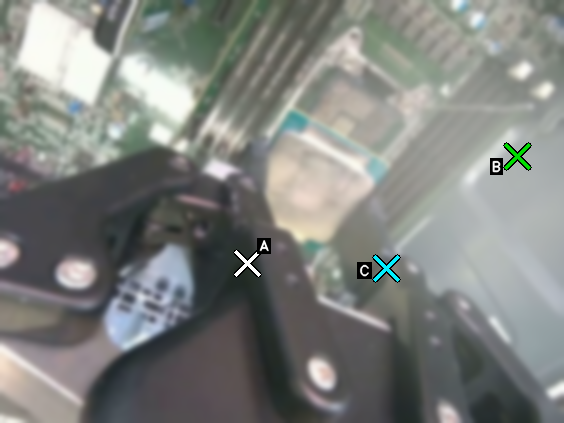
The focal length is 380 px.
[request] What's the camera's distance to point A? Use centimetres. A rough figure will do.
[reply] 8 centimetres
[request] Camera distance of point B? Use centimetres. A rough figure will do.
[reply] 23 centimetres
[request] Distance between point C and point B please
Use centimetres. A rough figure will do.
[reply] 17 centimetres
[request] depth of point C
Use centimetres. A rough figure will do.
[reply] 12 centimetres
